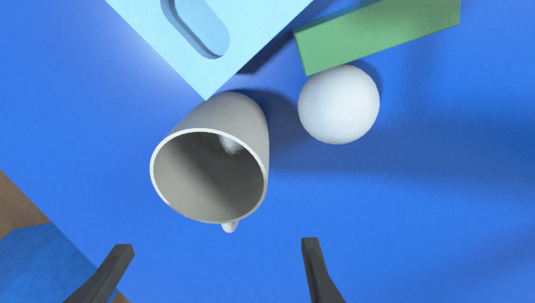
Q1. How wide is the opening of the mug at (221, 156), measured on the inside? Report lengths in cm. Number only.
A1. 8.0

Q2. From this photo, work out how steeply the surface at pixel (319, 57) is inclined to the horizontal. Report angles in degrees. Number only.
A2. 0

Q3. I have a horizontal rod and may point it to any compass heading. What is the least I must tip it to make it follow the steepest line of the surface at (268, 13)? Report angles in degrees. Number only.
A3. 0

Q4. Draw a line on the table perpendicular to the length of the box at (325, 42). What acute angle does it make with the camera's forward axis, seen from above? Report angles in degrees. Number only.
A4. 20

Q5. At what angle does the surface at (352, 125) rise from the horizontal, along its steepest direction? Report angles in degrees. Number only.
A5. 12

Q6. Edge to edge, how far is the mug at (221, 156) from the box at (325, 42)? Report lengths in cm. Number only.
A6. 5.3

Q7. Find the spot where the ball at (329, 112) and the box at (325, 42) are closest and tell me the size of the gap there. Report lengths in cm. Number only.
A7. 0.5

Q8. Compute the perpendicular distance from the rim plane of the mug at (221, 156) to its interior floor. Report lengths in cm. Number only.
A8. 9.3

